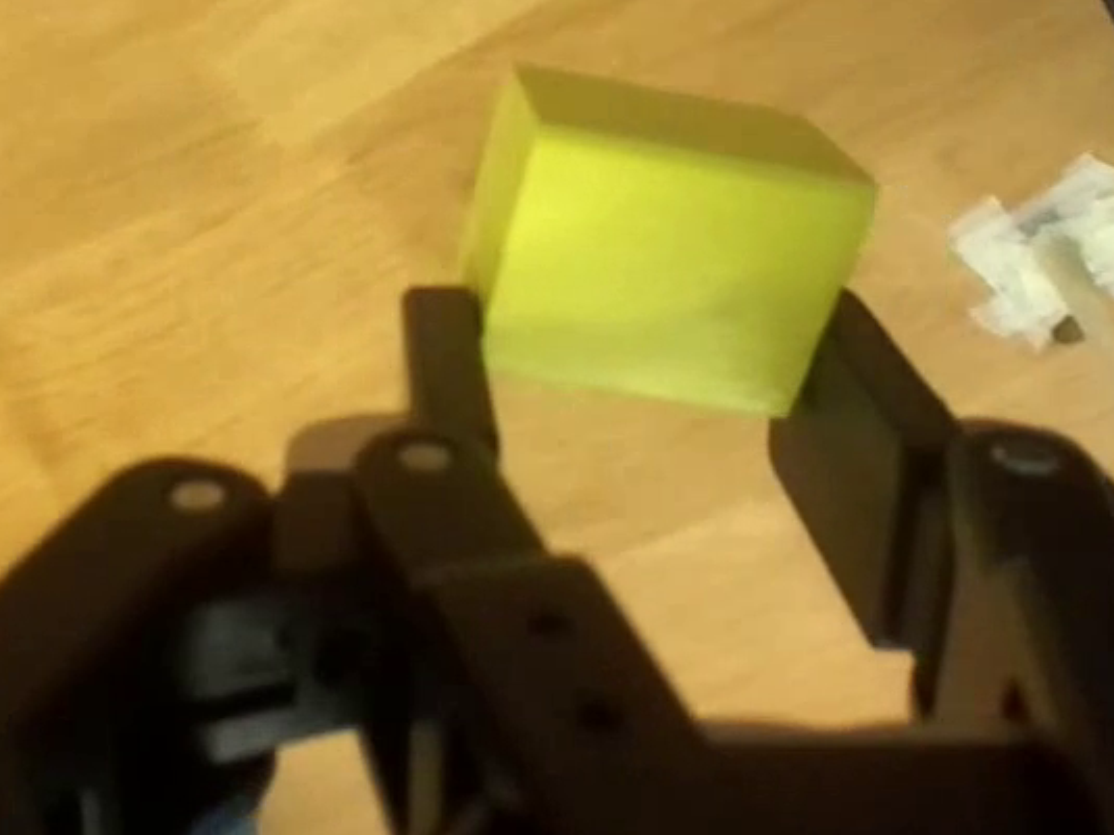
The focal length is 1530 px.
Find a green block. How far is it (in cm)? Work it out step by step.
Location: (669, 209)
Endpoints: (471, 210), (845, 278)
Size in the image = sqrt((845 - 471)^2 + (278 - 210)^2) = 380 px
Real size: about 3.9 cm
Distance from the camera = focal length * real size / size in the image = 1530 * 3.9 / 380 = 15.7 cm
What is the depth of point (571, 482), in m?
0.416
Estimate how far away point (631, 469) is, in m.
0.413
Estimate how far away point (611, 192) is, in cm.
15.1
